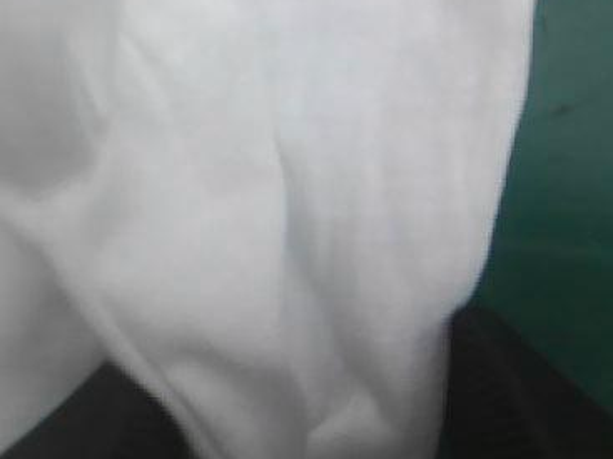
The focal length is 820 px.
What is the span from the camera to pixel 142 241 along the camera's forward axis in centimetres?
10.5

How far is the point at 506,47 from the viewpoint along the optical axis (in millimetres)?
103

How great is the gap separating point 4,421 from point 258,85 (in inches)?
2.37

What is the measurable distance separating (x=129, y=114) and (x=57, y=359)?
3.8cm

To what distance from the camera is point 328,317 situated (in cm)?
11.2

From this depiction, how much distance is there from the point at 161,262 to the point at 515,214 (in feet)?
0.156

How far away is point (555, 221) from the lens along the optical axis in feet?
0.368

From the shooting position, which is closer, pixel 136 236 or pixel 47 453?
pixel 47 453

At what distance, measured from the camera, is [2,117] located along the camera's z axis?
105 mm

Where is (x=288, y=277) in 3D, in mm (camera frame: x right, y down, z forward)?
(-2, 6, 109)

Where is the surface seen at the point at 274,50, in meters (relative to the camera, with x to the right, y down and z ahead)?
(-0.004, -0.023, 0.104)

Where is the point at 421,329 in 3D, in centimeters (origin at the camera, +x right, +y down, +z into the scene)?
(1.6, 1.3, 11.3)

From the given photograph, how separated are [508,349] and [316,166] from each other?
1.31 inches

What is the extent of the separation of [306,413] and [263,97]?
1.70 inches

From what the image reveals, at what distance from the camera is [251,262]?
0.107 metres

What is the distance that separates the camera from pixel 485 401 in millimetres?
103

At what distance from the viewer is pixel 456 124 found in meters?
0.107

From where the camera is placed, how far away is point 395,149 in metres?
0.108

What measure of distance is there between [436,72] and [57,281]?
5.7 cm

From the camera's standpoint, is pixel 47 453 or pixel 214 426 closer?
pixel 47 453

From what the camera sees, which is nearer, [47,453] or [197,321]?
[47,453]
